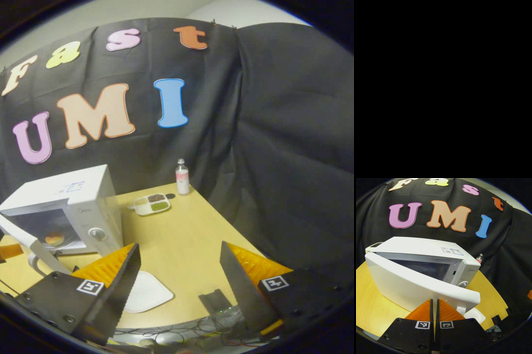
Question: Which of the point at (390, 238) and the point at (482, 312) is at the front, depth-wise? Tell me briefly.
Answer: The point at (482, 312), by the look of it.

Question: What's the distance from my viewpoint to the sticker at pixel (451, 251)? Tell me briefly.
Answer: Roughly 30.9 cm.

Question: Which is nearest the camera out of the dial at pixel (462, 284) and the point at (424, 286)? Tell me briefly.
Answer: Looks like the point at (424, 286).

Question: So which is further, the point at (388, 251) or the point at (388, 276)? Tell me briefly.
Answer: The point at (388, 251), I'd say.

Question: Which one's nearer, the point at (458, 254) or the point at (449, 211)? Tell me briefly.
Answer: Should be the point at (458, 254).

